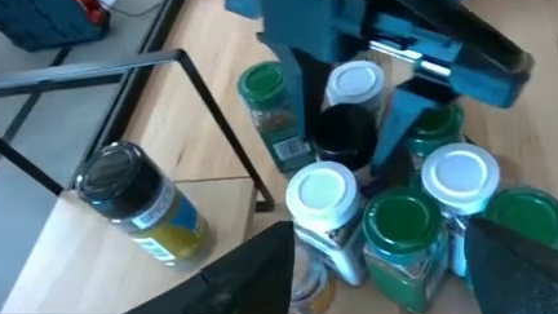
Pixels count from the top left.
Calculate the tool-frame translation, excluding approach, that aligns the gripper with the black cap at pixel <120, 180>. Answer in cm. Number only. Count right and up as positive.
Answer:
-13.5, -3.4
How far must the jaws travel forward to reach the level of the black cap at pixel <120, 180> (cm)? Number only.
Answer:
12.5
